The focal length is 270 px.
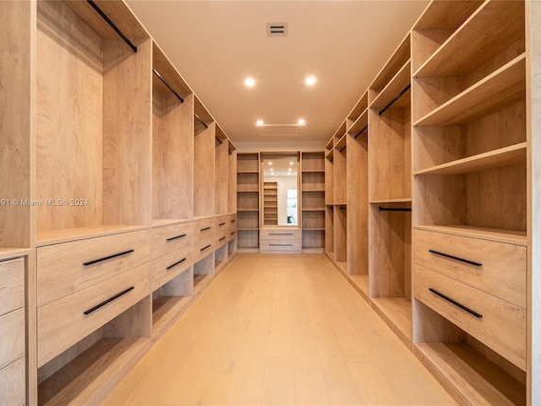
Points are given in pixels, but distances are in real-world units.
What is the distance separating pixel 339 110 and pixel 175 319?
3.73 metres

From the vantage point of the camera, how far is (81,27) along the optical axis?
1.69m

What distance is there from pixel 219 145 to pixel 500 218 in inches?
154

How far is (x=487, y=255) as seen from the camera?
1.18m

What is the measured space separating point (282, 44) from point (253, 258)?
3.54m

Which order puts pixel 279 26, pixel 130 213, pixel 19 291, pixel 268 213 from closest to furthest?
pixel 19 291
pixel 130 213
pixel 279 26
pixel 268 213

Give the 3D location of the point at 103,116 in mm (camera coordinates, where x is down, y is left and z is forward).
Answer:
(-604, 1171, 1876)

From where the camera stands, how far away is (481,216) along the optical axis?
1681mm

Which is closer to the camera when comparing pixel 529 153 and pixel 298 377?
pixel 529 153

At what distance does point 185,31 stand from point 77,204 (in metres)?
1.76

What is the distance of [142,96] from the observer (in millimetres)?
1843

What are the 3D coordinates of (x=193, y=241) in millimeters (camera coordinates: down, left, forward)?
(397, 787, 2745)

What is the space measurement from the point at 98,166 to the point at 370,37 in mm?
2536

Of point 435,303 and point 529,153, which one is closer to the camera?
point 529,153

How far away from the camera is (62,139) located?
1559mm

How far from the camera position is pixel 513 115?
1.45 metres

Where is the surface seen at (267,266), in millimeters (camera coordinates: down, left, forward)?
(1032, 53, 4344)

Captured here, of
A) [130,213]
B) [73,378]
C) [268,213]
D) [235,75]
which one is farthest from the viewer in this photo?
[268,213]

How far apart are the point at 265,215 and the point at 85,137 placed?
13.8 ft

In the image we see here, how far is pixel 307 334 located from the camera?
2.01 metres

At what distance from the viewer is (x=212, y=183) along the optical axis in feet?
11.7

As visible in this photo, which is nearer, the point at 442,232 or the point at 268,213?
the point at 442,232

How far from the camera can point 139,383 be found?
4.71ft
